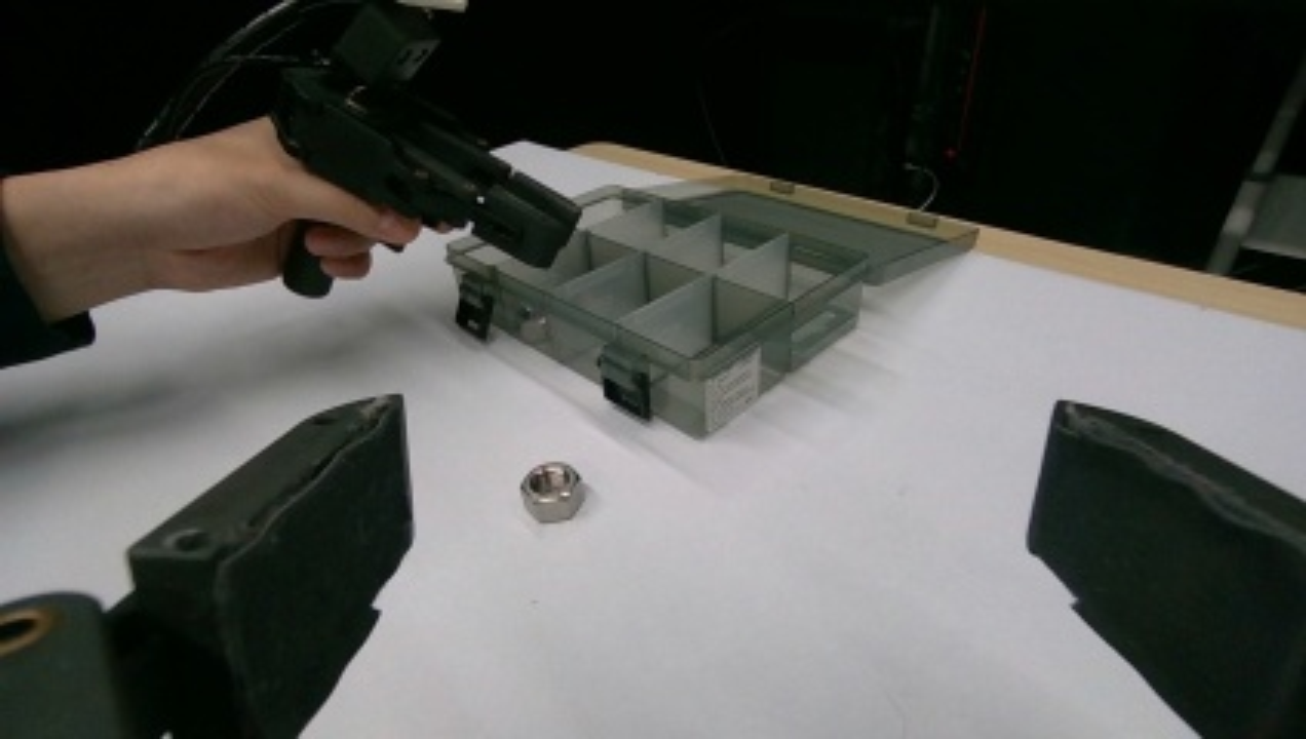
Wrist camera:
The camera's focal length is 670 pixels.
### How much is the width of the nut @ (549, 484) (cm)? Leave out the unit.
2.3

